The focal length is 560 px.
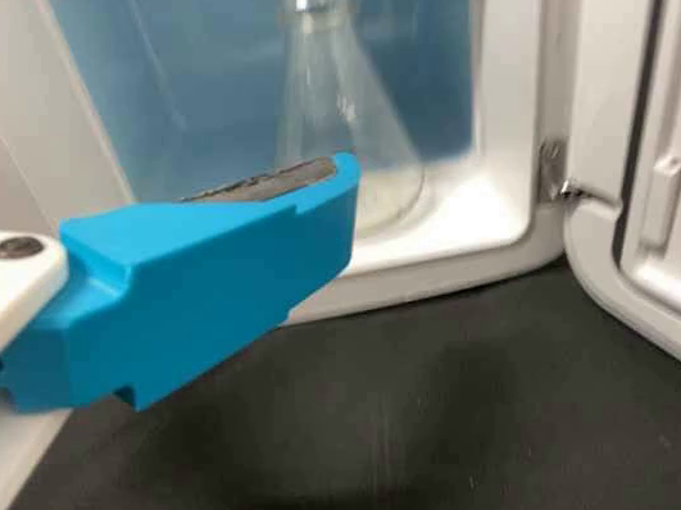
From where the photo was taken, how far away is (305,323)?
28.1cm

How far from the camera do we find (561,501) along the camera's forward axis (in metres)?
0.183

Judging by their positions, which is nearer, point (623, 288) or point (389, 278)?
point (623, 288)

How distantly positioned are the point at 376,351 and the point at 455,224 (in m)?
0.073

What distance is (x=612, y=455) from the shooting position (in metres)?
0.193

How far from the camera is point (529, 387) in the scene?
0.223 meters

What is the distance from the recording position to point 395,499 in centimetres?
19.5

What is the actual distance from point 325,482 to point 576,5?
187 millimetres

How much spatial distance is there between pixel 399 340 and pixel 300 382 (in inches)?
1.92

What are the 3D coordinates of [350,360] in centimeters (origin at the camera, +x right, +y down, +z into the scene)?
(0.5, 4.8, 25.4)

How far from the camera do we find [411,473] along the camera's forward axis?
203 millimetres

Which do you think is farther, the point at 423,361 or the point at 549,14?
the point at 423,361

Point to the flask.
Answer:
(332, 98)

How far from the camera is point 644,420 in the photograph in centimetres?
20.1

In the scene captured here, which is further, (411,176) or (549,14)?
(411,176)

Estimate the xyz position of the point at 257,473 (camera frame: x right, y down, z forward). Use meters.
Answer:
(-0.031, 0.082, 0.216)

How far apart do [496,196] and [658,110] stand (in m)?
0.100

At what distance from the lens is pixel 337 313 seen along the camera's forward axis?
28.2 centimetres
